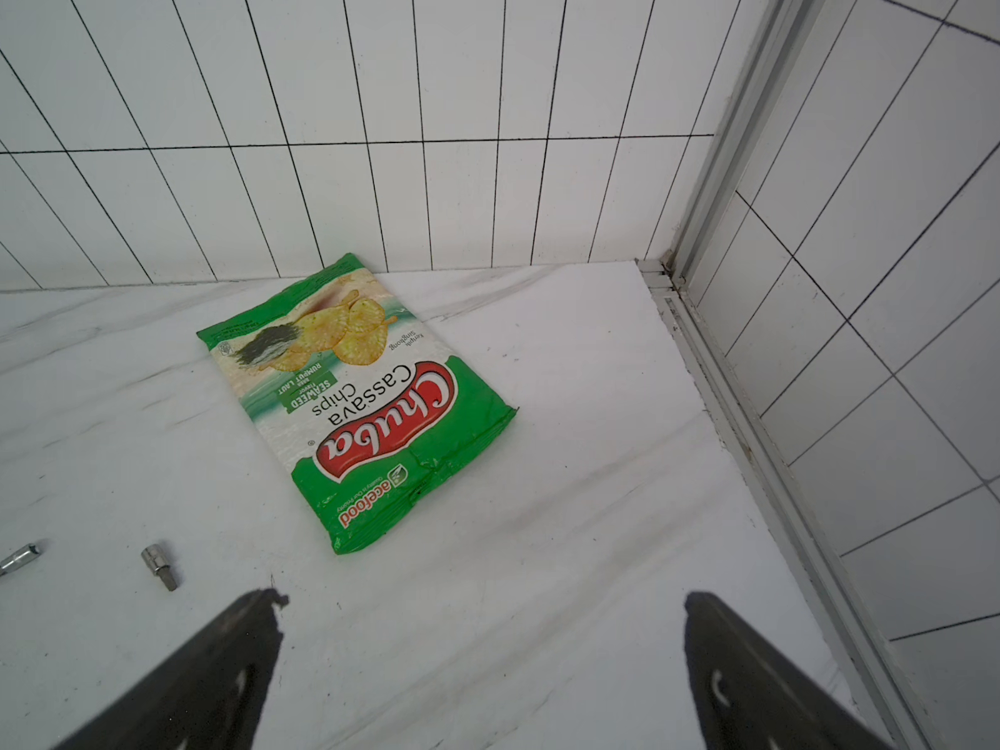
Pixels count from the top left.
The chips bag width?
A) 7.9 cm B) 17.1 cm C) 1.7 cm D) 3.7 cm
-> B
